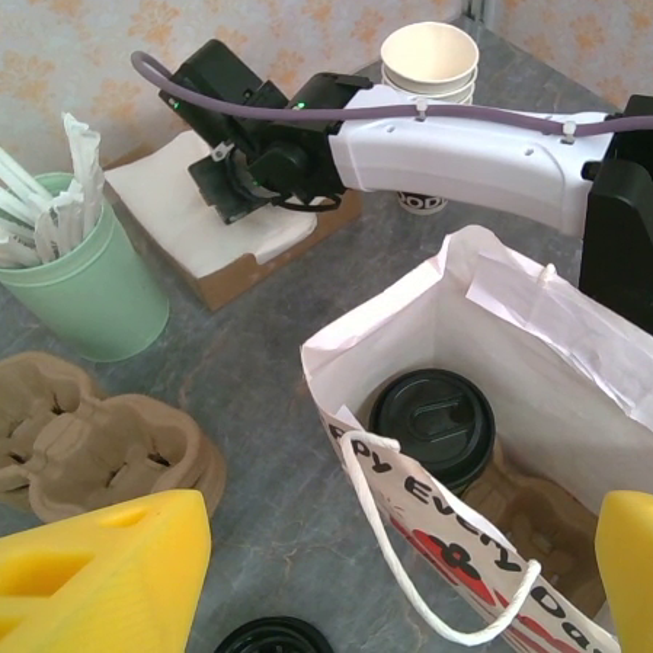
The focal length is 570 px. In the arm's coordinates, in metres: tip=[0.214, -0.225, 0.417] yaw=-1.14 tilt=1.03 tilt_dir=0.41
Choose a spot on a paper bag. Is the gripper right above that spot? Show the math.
Paper bag: at (602, 412)
Spot straight below the gripper: (392, 643)
Offset right in the image ≈ 0.122 m
Offset up in the image ≈ 0.109 m
Image right, in the arm's axes = (cos(yaw), sin(yaw)) = (cos(-1.14), sin(-1.14)) = (0.418, -0.909)
Image up, in the arm's axes = (-sin(yaw), cos(yaw)) = (0.909, 0.418)
Move = offset right × image right + offset up × image up = 0.122 × (0.418, -0.909) + 0.109 × (0.909, 0.418) = (0.150, -0.065) m
New position = tip + move = (0.214, -0.225) + (0.150, -0.065) = (0.364, -0.290) m
Distance to move = √(0.150² + (-0.065)²) = 0.163 m
Lined up (within 0.02 m)? 0.163 ≥ 0.02, so no
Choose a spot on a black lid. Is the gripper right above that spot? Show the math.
Black lid: at (435, 412)
Spot straight below the gripper: (392, 643)
Offset right in the image ≈ 0.029 m
Offset up in the image ≈ 0.135 m
Image right, in the arm's axes = (cos(yaw), sin(yaw)) = (cos(-1.14), sin(-1.14)) = (0.418, -0.909)
Image up, in the arm's axes = (-sin(yaw), cos(yaw)) = (0.909, 0.418)
Move = offset right × image right + offset up × image up = 0.029 × (0.418, -0.909) + 0.135 × (0.909, 0.418) = (0.135, 0.030) m
New position = tip + move = (0.214, -0.225) + (0.135, 0.030) = (0.349, -0.195) m
Distance to move = √(0.135² + 0.030²) = 0.138 m
Lined up (within 0.02 m)? 0.138 ≥ 0.02, so no
